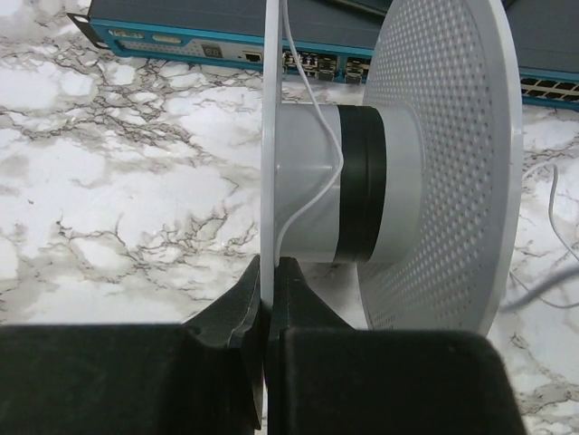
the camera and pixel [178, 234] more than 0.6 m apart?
no
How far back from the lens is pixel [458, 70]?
0.120 m
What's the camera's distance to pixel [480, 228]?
0.107 m
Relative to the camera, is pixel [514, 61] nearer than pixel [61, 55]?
yes
